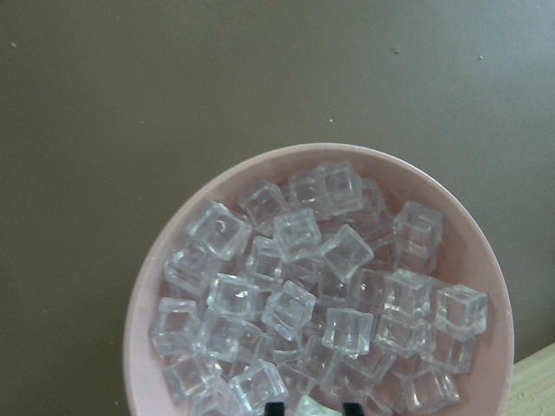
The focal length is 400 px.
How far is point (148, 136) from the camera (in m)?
0.282
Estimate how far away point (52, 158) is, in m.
0.270
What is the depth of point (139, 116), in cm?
28.1
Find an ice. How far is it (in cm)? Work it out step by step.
Position in the image: (263, 203)
Edge pixels: (250, 218), (283, 197)
Size in pixels = √((283 - 250)² + (218 - 197)²) = 39 px
True size ≈ 2.3 cm
Depth = focal length × true size / size in pixels = 400 × 2.3 / 39 = 23.6 cm
